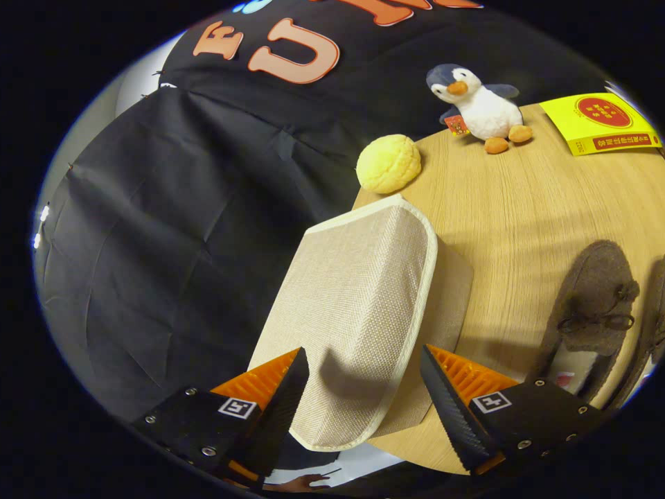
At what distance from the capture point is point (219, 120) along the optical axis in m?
0.73

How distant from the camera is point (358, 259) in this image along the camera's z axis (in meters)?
0.19

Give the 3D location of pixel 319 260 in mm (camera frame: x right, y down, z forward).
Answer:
(-14, 13, 248)

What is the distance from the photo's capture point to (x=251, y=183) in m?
0.81

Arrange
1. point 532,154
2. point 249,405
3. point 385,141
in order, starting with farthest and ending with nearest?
point 385,141
point 532,154
point 249,405

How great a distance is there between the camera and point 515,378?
0.15 meters

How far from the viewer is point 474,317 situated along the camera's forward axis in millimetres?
233

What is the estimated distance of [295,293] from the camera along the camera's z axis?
25.7cm

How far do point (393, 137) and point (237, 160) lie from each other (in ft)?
2.10

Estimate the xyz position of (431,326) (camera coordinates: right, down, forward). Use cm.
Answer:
(9.4, 8.5, 19.4)

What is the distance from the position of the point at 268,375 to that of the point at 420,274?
137 mm

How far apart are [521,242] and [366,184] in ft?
1.18

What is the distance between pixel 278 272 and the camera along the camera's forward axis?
80.9 cm

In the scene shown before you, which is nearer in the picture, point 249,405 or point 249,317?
point 249,405

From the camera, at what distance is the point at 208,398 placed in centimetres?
6.5

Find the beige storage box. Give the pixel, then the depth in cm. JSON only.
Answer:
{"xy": [356, 304], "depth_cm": 16.0}

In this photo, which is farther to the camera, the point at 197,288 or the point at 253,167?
the point at 253,167

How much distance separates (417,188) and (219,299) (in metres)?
0.70
